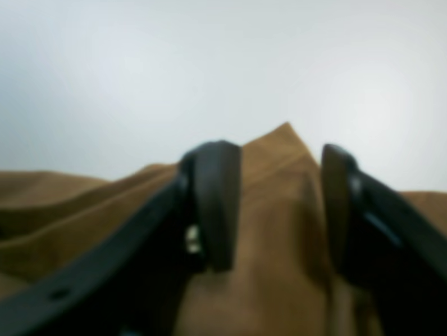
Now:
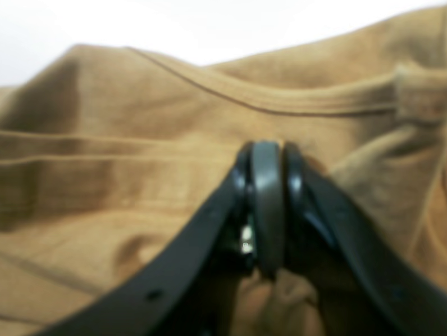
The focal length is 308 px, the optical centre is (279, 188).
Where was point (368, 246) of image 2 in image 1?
on the gripper
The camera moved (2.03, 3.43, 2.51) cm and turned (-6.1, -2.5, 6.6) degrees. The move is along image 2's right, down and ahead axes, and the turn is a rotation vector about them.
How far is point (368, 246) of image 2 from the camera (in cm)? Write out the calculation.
In image 1: it moves with the camera, so can't triangulate
Estimated depth ≈ 7.1 cm
